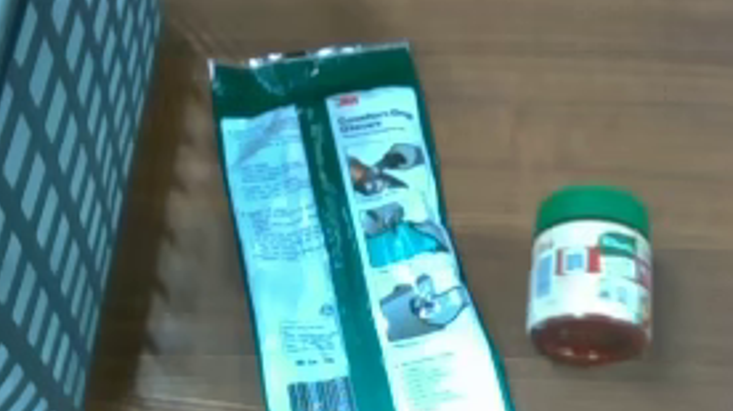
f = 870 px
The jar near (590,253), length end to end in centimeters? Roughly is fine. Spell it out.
ten centimetres
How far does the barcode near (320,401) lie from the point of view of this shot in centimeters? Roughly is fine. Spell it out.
forty-seven centimetres
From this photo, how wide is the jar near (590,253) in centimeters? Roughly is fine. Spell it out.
six centimetres
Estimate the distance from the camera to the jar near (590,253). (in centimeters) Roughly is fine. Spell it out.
forty-six centimetres
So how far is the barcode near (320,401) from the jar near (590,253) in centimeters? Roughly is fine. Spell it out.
seventeen centimetres
